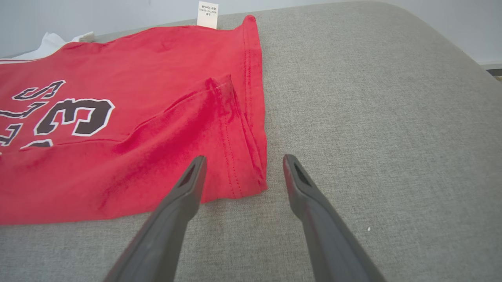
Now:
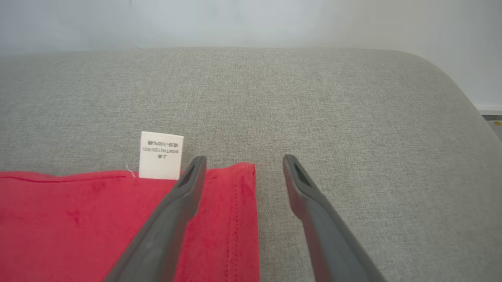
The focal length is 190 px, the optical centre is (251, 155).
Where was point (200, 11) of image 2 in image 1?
out of view
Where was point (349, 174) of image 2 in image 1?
[312, 54]
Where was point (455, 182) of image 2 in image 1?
[398, 55]
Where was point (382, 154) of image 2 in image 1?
[338, 44]
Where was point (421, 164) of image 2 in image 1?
[369, 47]
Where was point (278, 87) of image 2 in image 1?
[261, 21]
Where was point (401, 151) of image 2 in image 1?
[353, 42]
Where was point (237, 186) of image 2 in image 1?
[232, 64]
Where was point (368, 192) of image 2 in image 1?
[326, 61]
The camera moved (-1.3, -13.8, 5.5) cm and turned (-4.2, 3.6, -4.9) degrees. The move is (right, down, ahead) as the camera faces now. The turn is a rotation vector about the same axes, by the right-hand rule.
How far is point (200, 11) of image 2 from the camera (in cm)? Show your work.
In image 1: out of view, so can't triangulate
Estimated depth ~ 32.0 cm
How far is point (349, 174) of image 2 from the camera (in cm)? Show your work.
In image 1: (312, 54)
Lens distortion: small
With the camera's turn undone = (312, 54) rotated by (4.2, -3.6, 4.9) degrees = (310, 43)
Shift in y = 43 - 174 = -131 px
Pixels from centre = 43 - 155 = -112 px
Depth = (focal length * move down - pixels from centre * move ahead) / shift = (190 * (-13.8) - (-112) * 5.5) / (-131) = (-2622 - (-616)) / (-131) = -2006 / (-131) = 15.3 cm
